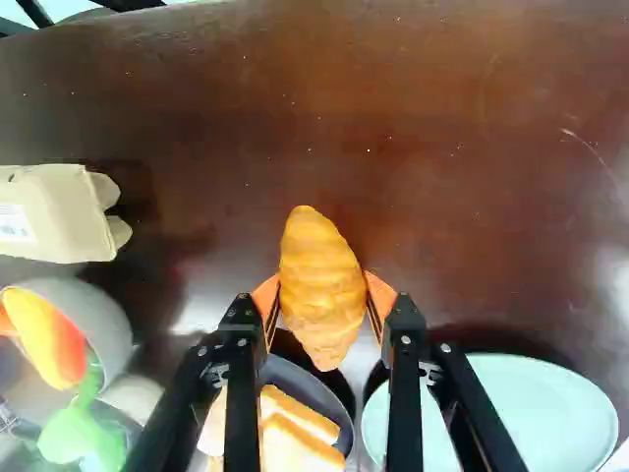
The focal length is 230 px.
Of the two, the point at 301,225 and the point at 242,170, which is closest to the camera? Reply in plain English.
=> Of the two, the point at 301,225 and the point at 242,170, the one nearest the camera is the point at 301,225.
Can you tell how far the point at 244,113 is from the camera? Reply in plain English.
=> Along the camera's viewing axis, the point at 244,113 is 189mm out.
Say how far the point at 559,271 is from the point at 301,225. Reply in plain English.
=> The vector from the point at 559,271 to the point at 301,225 has a length of 211mm.
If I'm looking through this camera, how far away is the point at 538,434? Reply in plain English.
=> The camera is separated from the point at 538,434 by 240mm.
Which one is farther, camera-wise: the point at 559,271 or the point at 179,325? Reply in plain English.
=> Ranking the point at 559,271 and the point at 179,325 by depth, the farther comes out as the point at 179,325.
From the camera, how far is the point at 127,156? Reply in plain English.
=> Seen from the camera, the point at 127,156 lies at a depth of 225mm.
